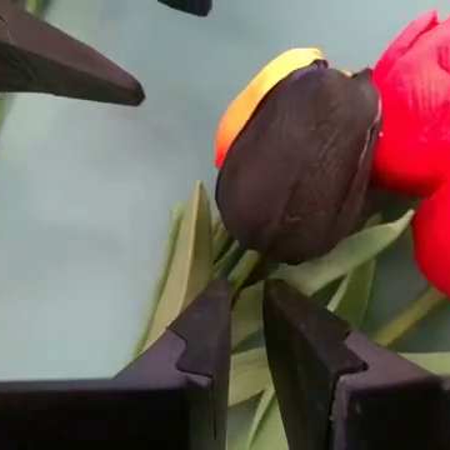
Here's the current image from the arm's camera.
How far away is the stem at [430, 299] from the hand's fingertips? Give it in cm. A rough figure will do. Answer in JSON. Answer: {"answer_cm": 4}
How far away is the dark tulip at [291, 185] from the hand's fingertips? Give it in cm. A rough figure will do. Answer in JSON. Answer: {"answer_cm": 4}
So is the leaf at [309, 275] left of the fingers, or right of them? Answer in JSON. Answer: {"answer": "right"}
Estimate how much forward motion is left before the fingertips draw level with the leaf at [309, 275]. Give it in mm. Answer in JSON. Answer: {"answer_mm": 6}
